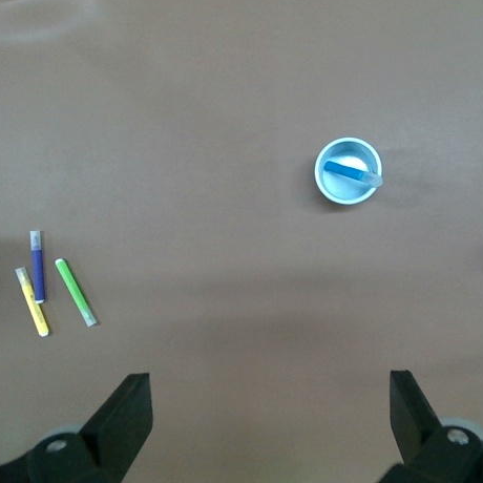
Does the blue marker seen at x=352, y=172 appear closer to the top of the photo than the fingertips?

Yes.

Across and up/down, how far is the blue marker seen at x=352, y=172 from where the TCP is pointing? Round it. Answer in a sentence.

For a straight-on approach to the blue marker seen at x=352, y=172, shift the end effector 4 inches right and 4 inches up.

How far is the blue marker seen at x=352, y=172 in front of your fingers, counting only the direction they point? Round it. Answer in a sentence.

The forward distance from the fingertips along the tool axis to the blue marker seen at x=352, y=172 is 17 inches.

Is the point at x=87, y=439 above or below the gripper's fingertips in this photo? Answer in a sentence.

In the photo, the point at x=87, y=439 is below the gripper's fingertips.

